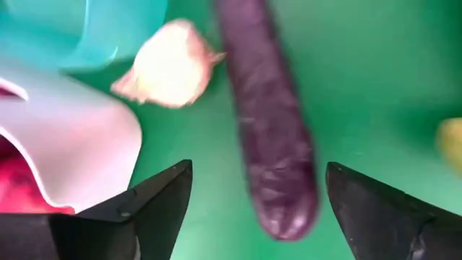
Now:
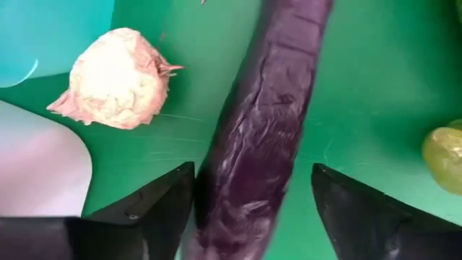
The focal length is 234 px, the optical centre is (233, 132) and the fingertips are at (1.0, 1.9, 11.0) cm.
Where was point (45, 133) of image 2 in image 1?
[105, 108]
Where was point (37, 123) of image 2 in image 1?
[100, 99]
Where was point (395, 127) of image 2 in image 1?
[411, 118]
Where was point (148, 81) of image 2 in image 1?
[197, 65]
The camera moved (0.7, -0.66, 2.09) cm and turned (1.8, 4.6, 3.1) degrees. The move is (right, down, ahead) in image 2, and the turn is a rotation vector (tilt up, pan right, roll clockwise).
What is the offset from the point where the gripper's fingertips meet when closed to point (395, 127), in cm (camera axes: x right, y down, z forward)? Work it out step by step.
Same point in image 1: (411, 118)
Lens distortion: small
Without the rotation = (411, 118) rotated by (-1.8, -4.6, -3.1) degrees = (382, 117)
Shift in x = 382 − 395 = -13 px
Pixels from centre = 382 − 233 = 149 px
Depth = (focal length × move right − pixels from centre × move ahead) ÷ shift = (234 × 0.7 − 149 × 2.09) ÷ (-13) = (163.8 − 311.41) ÷ (-13) = -147.61 ÷ (-13) = 11.4 cm
Right of the camera = (x − centre x) × depth ÷ focal length = (395 − 233) × 11.4 ÷ 234 = 7.9 cm
Down from the camera = (y − centre y) × depth ÷ focal length = (127 − 132) × 11.4 ÷ 234 = -0.2 cm
Offset = (right, down, depth) − fingertips = (7.9, -0.2, 11.4) − (1.0, 1.9, 11.0) = (6.9, -2.1, 0.4) cm
Between the fingers? no
